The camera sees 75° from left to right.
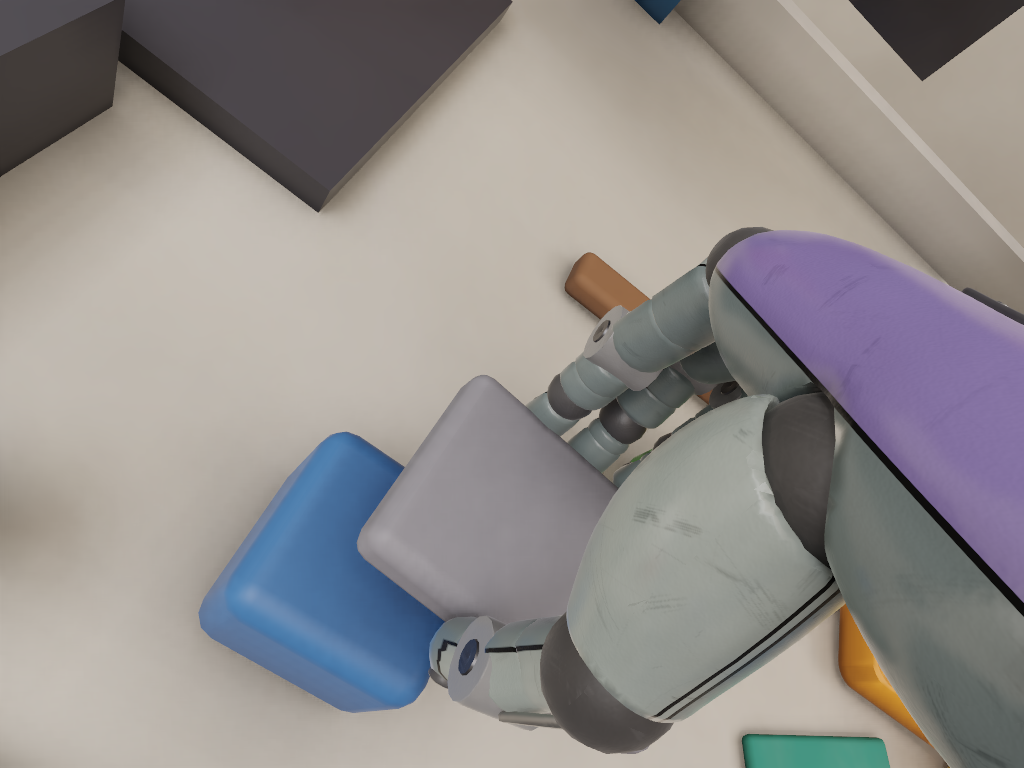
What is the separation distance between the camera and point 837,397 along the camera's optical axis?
7.6 centimetres

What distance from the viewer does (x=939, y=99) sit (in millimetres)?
1102

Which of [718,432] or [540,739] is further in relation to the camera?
[540,739]

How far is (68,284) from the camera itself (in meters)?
0.215

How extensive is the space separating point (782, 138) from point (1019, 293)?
0.292 meters

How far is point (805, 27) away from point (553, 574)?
0.570 m

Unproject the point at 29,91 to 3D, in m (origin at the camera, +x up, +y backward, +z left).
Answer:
(0.089, -0.202, 0.146)

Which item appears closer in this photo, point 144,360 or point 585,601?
point 585,601

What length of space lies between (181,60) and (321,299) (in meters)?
0.105

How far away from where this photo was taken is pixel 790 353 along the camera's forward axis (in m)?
0.088

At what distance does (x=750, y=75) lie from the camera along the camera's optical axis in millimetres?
591

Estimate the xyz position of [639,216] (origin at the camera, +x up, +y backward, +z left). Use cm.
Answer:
(10.4, -41.3, -7.9)

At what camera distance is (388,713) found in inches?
8.44

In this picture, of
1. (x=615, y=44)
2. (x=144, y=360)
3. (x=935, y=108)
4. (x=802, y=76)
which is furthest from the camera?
(x=935, y=108)

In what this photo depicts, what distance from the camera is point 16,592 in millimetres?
176

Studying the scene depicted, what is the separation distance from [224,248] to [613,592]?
0.217 m

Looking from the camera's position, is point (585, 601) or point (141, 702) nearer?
point (585, 601)

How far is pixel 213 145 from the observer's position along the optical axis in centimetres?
26.6

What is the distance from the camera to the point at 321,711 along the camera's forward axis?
0.670 ft

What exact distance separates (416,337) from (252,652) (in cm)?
13.9

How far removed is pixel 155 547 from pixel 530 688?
0.139 m

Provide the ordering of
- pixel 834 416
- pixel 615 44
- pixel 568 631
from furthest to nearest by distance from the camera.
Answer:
pixel 615 44
pixel 568 631
pixel 834 416

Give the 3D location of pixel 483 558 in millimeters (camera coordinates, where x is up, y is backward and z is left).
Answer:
(-41, -157, 7)
